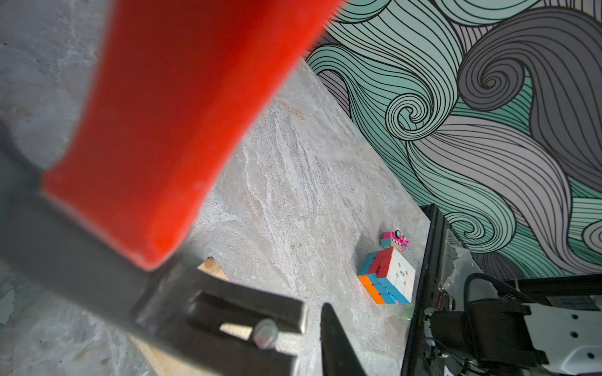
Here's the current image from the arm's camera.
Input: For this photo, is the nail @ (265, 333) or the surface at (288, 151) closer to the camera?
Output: The nail @ (265, 333)
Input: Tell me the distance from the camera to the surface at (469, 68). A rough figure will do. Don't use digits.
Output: Four hundred nine millimetres
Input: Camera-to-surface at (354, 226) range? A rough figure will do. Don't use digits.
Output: Three hundred seventy-six millimetres
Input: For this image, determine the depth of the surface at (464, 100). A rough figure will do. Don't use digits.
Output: Four hundred thirty-nine millimetres
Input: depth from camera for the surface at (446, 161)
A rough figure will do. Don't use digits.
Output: Five hundred fourteen millimetres
